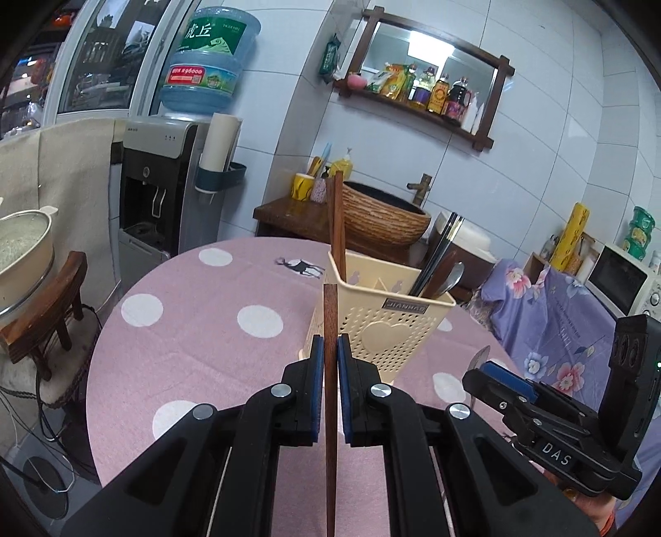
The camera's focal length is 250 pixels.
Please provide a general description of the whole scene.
A black two-fingered gripper holds a brown wooden chopstick above a round table with a pink, white-dotted cover, where a cream perforated holder contains more utensils. Behind the table are a water dispenser with a large blue bottle, a basin on a wooden counter, and a mirror with a shelf of bottles on a white tiled wall. A purple floral cloth and a white microwave-like appliance appear on the right.
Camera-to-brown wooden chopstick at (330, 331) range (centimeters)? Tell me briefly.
I'd say 12.3 cm.
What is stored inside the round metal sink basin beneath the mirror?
The basin has a brown, woven-look exterior.
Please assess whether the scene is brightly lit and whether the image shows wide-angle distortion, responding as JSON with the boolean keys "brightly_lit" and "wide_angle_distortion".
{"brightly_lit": true, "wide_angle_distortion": true}
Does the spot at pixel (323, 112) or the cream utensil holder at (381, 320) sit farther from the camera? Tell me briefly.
the spot at pixel (323, 112)
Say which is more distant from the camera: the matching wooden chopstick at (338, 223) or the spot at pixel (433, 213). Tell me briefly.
The spot at pixel (433, 213) is further away.
